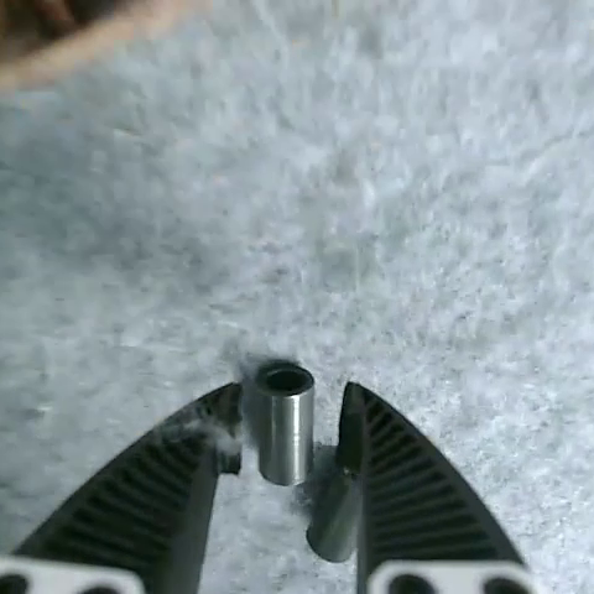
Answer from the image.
Jaw opening for the upright metal sleeve located at (285,421)? Reply in plain English.
=> Approximately 1.7 cm.
What would the upright metal sleeve located at (285,421) measure tip to tip? Reply in plain English.
=> Maybe 3.9 cm.
Estimate the distance from the camera to the upright metal sleeve located at (285,421). Reply in plain English.
=> Maybe 16.9 cm.
